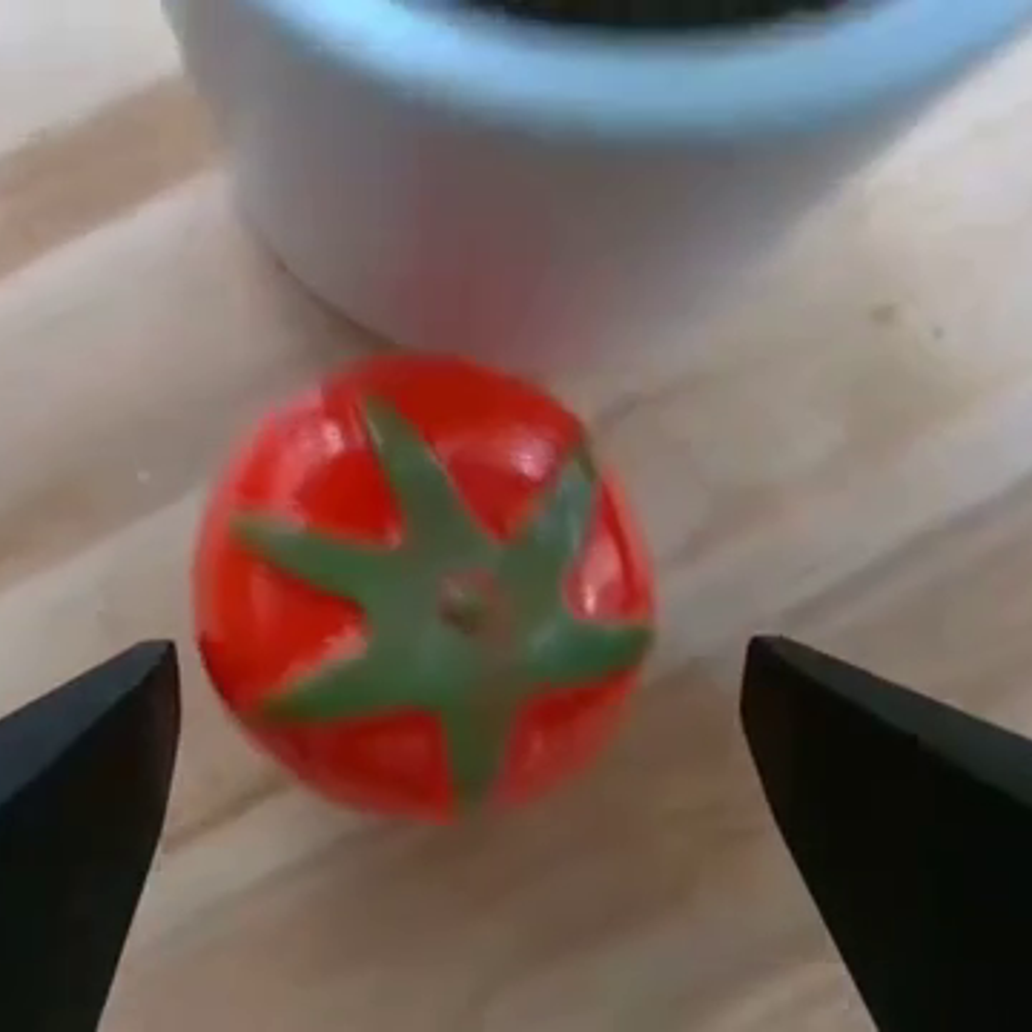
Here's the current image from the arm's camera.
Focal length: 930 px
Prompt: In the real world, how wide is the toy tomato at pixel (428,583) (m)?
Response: Around 0.05 m across.

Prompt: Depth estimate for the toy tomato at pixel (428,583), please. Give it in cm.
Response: I'd say 9 cm.

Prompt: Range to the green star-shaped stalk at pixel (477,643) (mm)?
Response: 94 mm from the camera.

